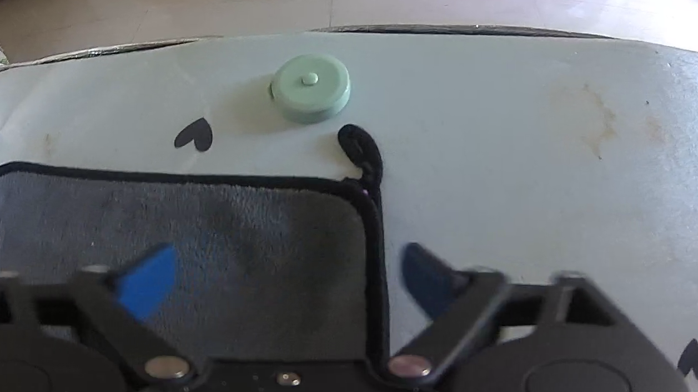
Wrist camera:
Prompt: Can I get the width of the round green tape measure at (311, 89) in cm? Roughly is fine. Say it as you would aloud.
Response: Five centimetres.

Prompt: Camera distance of the round green tape measure at (311, 89) in cm? Roughly is fine. Say it as you would aloud.
Response: Twenty-six centimetres.

